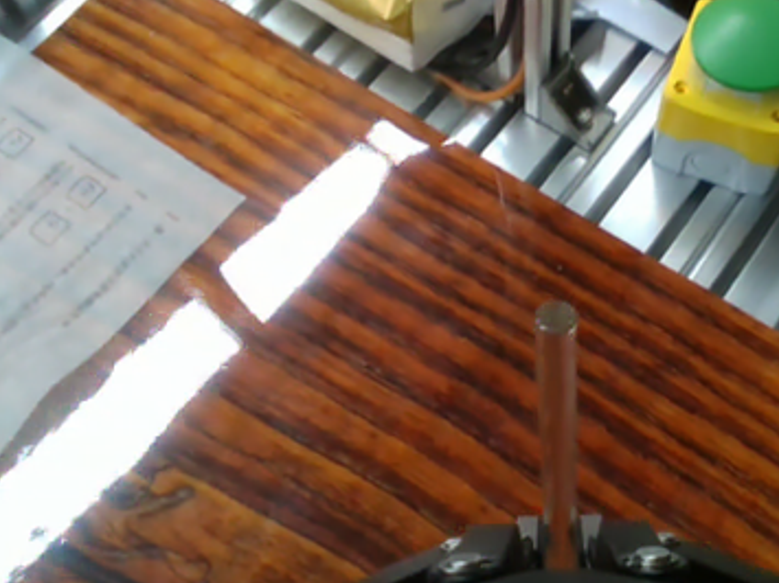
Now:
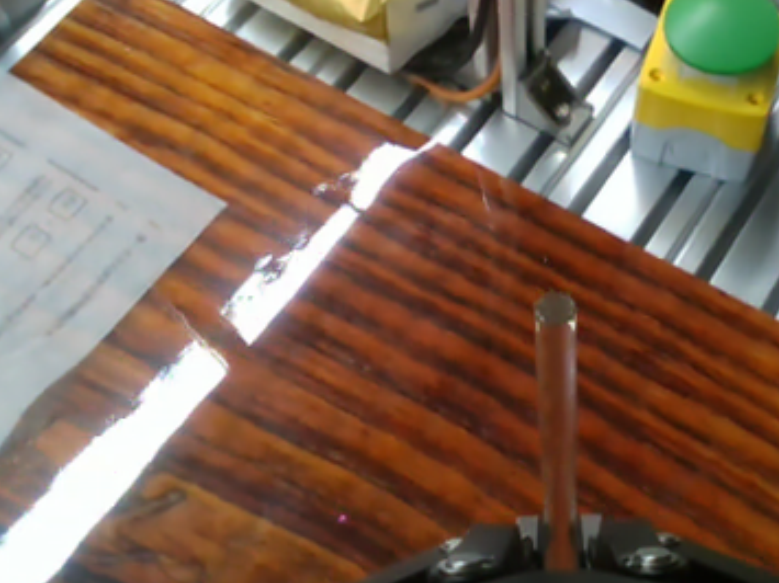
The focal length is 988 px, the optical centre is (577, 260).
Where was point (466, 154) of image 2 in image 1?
[485, 156]
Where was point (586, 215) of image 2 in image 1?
[603, 224]
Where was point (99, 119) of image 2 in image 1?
[121, 105]
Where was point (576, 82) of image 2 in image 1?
[599, 86]
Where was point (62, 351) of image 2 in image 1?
[78, 341]
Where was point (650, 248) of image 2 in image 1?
[666, 260]
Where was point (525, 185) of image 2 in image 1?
[543, 190]
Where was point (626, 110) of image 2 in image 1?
[649, 117]
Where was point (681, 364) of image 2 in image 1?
[691, 381]
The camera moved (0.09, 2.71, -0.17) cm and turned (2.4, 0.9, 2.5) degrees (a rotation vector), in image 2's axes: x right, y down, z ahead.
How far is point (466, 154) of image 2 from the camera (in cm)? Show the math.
Same point in image 1: (485, 156)
Lens distortion: small
With the camera's turn undone = (485, 156) rotated by (-2.4, -0.9, -2.5) degrees = (466, 202)
Disparity in y = 202 - 154 = 48 px
Pixels from centre = 202 - 260 = -58 px
Depth = (focal length * move down - pixels from centre * move ahead) / disparity = (988 * 2.71 - (-58) * (-0.17)) / 48 = (2677.48 - 9.86) / 48 = 2667.62 / 48 = 55.6 cm
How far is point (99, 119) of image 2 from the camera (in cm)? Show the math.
Same point in image 1: (121, 105)
Lens distortion: small
With the camera's turn undone = (121, 105) rotated by (-2.4, -0.9, -2.5) degrees = (99, 167)
Disparity in y = 167 - 119 = 48 px
Pixels from centre = 167 - 260 = -93 px
Depth = (focal length * move down - pixels from centre * move ahead) / disparity = (988 * 2.71 - (-93) * (-0.17)) / 48 = (2677.48 - 15.81) / 48 = 2661.67 / 48 = 55.5 cm
